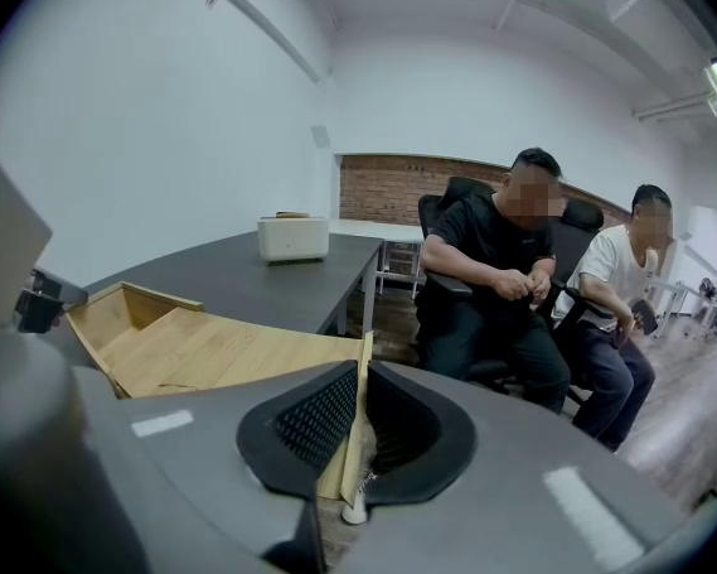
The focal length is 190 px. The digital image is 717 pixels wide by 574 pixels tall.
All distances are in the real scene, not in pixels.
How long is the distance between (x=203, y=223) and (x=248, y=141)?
0.550 metres

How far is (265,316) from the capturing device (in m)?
0.302

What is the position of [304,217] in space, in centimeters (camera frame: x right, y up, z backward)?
(-18.0, 22.6, -58.7)

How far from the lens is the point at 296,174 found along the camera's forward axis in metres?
1.351

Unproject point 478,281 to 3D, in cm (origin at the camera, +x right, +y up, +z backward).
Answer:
(38.2, 1.2, -54.3)

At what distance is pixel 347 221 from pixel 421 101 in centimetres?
131.9

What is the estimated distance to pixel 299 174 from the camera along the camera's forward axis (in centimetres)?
138.6

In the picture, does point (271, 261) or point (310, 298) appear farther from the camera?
point (271, 261)

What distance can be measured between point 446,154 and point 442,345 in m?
1.661

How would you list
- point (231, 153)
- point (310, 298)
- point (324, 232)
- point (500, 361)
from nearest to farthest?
point (310, 298) → point (324, 232) → point (500, 361) → point (231, 153)

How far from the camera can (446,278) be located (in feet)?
1.914

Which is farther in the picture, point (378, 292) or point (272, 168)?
point (378, 292)

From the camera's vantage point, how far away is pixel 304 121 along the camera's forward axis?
1.235 metres

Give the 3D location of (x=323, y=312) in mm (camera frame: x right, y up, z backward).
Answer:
(-61, -44, -326)

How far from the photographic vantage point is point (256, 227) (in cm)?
107.7

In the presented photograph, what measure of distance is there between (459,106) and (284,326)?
6.925ft

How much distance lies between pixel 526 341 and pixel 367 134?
192.1cm

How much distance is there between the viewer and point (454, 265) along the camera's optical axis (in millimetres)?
566

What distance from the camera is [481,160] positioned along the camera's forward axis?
1.300 metres

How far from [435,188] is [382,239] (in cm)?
113.3

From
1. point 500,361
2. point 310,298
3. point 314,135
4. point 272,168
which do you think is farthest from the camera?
point 314,135

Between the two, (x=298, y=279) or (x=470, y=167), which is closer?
(x=298, y=279)

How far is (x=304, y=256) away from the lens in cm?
54.4
